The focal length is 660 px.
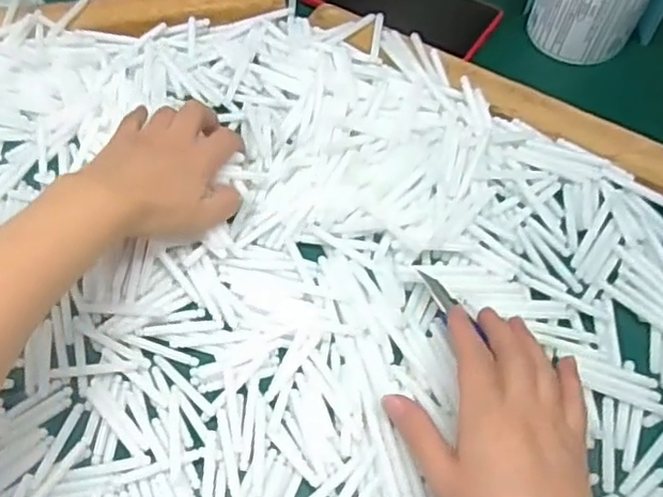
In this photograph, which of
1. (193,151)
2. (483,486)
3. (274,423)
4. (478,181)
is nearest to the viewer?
(483,486)

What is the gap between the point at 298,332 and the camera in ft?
1.392

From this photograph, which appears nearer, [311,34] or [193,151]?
[193,151]

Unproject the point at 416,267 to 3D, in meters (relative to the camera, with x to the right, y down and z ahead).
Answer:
(0.055, 0.015, 0.464)

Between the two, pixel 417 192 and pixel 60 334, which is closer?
pixel 60 334

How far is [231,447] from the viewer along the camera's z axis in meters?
0.389

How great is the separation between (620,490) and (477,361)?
11.5 cm

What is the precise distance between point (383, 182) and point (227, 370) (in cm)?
18.2

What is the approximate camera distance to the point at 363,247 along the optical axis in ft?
1.547

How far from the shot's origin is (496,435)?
351 mm

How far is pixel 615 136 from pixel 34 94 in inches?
17.82

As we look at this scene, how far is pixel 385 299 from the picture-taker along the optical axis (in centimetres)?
45.3

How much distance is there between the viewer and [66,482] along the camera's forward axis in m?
0.366

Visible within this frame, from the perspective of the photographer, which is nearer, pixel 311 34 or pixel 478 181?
pixel 478 181

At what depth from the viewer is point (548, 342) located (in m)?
0.447

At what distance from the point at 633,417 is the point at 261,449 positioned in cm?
22.6

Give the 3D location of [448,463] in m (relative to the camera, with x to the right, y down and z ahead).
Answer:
(0.061, 0.116, 0.358)

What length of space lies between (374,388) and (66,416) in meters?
0.194

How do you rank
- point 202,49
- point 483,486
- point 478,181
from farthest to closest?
point 202,49
point 478,181
point 483,486

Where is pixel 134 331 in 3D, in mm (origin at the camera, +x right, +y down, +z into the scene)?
(-131, 56, 421)

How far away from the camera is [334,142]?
508 mm

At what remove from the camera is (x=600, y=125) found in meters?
0.549

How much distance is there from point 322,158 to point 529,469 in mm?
262
